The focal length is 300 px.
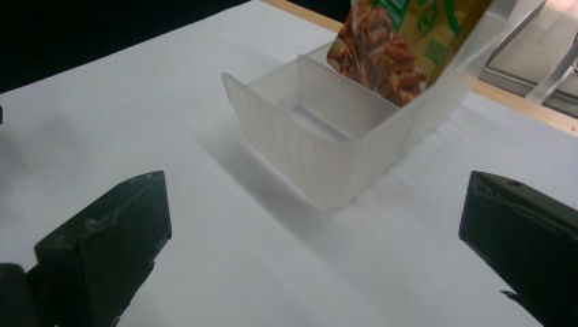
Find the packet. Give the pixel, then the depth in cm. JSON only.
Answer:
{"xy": [401, 41], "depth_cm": 22.8}

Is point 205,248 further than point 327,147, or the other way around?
point 205,248

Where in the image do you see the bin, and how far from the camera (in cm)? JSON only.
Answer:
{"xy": [327, 145], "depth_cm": 17.4}

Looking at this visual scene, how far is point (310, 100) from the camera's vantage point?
31.7cm

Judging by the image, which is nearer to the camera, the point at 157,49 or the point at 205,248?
the point at 205,248

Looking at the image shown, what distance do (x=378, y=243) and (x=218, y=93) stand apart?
0.252 m

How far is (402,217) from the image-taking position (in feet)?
0.789

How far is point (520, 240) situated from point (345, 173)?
5.21 inches

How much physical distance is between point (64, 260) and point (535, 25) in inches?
91.64

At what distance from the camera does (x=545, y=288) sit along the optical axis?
0.208 feet

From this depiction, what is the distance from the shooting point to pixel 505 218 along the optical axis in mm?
71

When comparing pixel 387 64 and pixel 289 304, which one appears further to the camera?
pixel 387 64

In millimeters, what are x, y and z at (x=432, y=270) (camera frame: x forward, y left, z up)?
(212, -105, -77)

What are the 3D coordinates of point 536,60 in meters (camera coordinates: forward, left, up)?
(1.461, -1.237, 0.516)

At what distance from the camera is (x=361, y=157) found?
7.54 inches

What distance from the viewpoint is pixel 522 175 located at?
0.263m

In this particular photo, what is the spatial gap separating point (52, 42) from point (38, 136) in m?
0.723

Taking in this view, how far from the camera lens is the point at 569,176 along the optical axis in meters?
0.260

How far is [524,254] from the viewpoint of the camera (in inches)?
2.64
